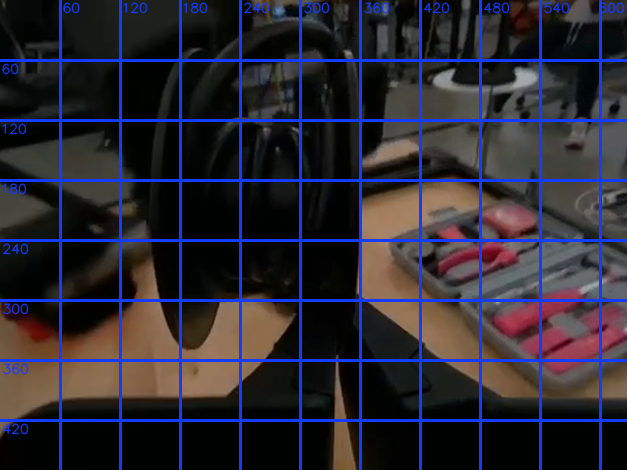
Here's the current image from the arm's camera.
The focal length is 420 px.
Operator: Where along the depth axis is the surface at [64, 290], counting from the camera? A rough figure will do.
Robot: I'd say 175 mm.
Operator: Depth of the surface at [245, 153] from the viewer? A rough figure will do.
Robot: The camera is 108 mm from the surface at [245, 153].
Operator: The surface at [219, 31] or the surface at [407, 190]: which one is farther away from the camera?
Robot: The surface at [407, 190] is further away.
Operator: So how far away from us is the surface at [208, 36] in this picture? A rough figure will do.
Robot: I'd say 155 mm.
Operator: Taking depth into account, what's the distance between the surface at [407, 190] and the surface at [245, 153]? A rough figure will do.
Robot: They're about 623 mm apart.
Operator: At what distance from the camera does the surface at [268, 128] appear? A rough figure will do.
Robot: The surface at [268, 128] sits about 106 mm away.
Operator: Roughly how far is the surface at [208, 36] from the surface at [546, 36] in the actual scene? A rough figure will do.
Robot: Close to 3535 mm.
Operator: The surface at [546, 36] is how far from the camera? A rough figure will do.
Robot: The surface at [546, 36] sits about 2991 mm away.
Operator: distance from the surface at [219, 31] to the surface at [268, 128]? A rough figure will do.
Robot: The distance is about 77 mm.
